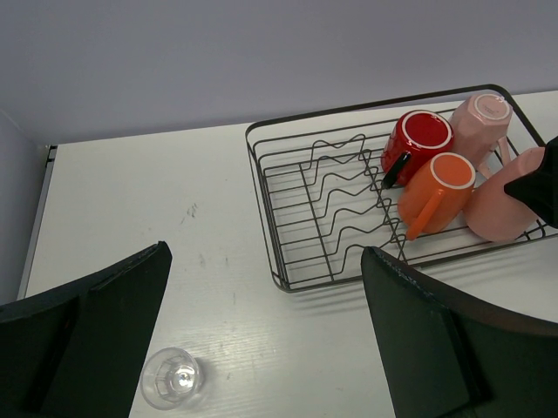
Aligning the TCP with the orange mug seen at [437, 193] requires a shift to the right.
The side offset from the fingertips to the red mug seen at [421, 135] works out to 20.6 cm right.
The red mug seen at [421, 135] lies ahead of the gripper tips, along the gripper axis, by 31.1 cm.
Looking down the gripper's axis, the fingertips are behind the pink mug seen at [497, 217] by 19.6 cm.
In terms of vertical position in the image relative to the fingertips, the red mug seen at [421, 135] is further up.
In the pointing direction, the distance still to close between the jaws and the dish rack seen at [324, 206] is 27.7 cm.
